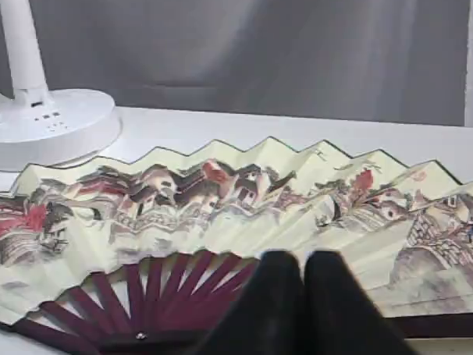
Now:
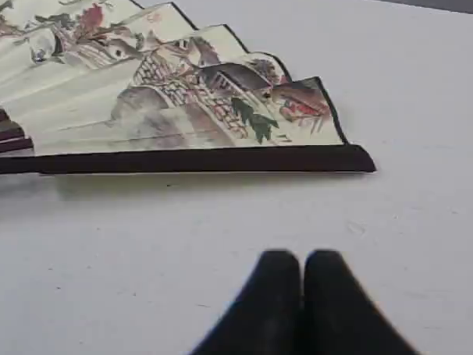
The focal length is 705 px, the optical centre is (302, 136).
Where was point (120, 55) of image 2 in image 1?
[392, 215]
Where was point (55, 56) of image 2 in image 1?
[335, 221]
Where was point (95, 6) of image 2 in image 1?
[366, 170]
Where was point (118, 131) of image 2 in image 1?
[399, 294]
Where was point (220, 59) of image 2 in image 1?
out of view
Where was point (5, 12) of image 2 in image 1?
[290, 183]
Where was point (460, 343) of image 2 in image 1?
out of view
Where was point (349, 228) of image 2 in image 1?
out of view
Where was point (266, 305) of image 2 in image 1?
on the gripper
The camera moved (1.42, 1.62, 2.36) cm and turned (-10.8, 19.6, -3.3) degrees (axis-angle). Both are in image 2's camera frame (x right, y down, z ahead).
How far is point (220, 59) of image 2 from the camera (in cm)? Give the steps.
Same point in image 1: out of view, so can't triangulate
Depth by eye ≈ 53.1 cm
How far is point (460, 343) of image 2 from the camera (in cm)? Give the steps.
Same point in image 1: out of view, so can't triangulate
Depth by eye ≈ 34.7 cm
